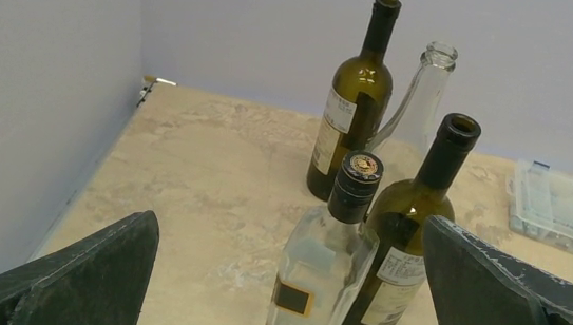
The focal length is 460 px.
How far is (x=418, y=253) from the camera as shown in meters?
0.386

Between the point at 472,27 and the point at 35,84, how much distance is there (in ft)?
1.938

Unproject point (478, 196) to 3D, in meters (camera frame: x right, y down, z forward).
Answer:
(0.308, 0.055, 0.713)

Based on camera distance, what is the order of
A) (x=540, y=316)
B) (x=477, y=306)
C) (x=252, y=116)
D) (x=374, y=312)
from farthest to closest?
(x=252, y=116), (x=374, y=312), (x=477, y=306), (x=540, y=316)

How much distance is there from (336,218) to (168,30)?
54.5cm

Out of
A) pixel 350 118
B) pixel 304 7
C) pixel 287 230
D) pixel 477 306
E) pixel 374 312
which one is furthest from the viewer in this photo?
pixel 304 7

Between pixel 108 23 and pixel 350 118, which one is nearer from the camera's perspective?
pixel 350 118

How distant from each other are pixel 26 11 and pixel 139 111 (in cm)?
27.8

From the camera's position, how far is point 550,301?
0.077 metres

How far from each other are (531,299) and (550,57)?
72.4 cm

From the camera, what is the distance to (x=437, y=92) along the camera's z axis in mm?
421

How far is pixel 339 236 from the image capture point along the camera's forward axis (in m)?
0.337

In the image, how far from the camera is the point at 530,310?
7.5 centimetres

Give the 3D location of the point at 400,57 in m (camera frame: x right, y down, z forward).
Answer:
(0.183, -0.168, 0.715)

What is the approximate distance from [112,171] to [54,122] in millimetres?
102

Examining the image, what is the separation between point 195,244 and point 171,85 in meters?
0.336

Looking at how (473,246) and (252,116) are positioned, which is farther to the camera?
(252,116)

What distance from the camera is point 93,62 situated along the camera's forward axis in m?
0.627

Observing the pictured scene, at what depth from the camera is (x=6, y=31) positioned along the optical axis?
451mm

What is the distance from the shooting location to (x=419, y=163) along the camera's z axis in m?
0.466

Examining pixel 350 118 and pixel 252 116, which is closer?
pixel 350 118

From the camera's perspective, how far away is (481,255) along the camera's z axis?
10.2 centimetres

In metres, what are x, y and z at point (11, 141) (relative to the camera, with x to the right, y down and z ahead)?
(-0.292, -0.022, 0.497)
